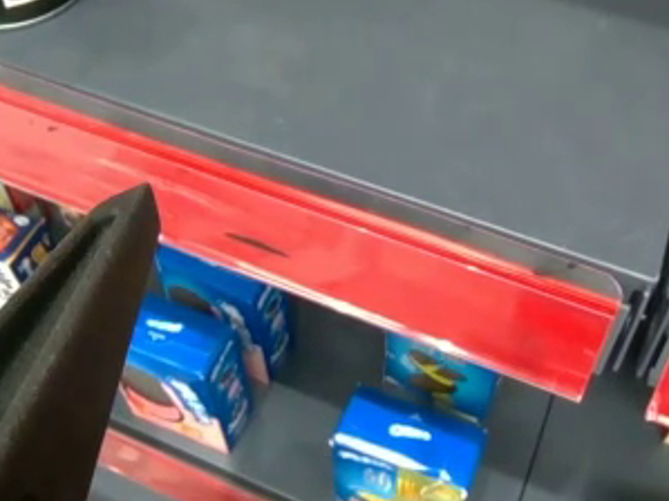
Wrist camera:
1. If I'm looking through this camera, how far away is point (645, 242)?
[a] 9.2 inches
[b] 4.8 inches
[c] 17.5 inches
[a] 9.2 inches
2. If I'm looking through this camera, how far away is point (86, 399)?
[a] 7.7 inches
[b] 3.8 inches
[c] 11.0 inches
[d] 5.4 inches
[b] 3.8 inches
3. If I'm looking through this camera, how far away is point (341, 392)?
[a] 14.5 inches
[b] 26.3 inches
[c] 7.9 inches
[b] 26.3 inches
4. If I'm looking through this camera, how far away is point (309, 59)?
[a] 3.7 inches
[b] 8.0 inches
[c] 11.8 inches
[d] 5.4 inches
[c] 11.8 inches
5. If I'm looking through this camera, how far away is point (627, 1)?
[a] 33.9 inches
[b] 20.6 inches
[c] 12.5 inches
[c] 12.5 inches
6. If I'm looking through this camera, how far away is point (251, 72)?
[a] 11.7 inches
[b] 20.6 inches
[a] 11.7 inches
